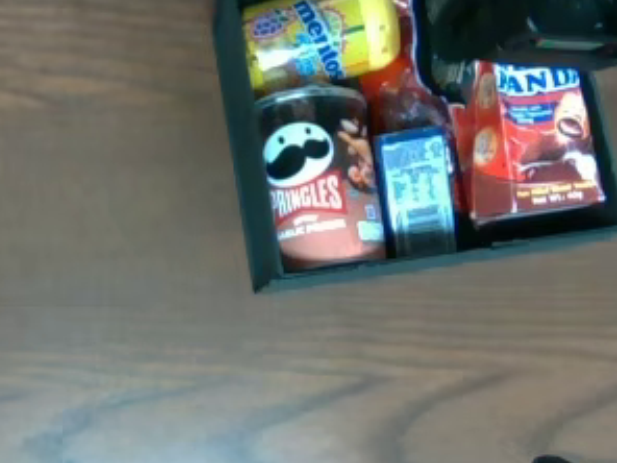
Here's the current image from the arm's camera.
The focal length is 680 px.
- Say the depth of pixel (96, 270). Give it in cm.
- 40.8 cm.
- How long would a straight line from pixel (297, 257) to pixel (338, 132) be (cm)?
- 7.3 cm.
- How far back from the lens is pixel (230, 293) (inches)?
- 16.6 in.
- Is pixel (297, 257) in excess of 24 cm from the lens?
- Yes.
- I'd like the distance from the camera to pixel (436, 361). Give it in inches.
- 17.3 in.
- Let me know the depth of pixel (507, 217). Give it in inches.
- 16.0 in.
